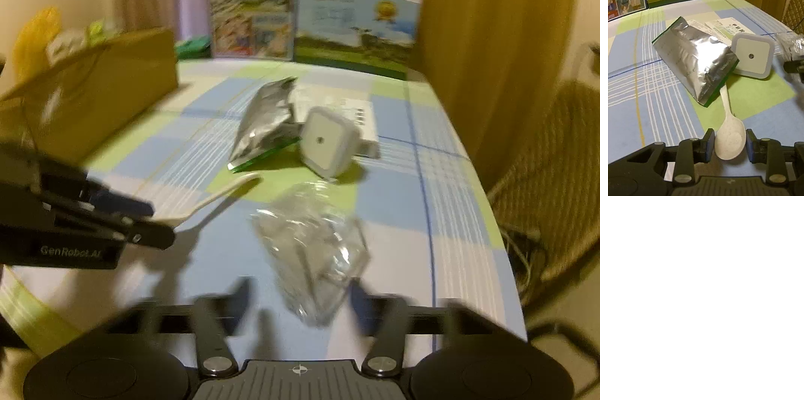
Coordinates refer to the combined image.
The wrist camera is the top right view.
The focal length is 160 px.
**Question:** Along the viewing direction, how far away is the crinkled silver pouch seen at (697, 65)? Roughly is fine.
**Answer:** The camera's distance to the crinkled silver pouch seen at (697, 65) comes out to 9 inches.

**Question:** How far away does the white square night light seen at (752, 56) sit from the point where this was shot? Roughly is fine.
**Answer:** By my estimate, the white square night light seen at (752, 56) is 9 inches from the camera.

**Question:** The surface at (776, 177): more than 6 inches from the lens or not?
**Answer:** No

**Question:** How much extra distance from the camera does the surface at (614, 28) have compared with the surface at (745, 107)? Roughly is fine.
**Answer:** The distance from the camera to the surface at (614, 28) exceeds that to the surface at (745, 107) by 8 inches.

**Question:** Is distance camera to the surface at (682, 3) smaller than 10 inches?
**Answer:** No

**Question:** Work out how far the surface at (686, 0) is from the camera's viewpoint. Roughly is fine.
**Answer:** The distance between the lens and the surface at (686, 0) is 20 inches.

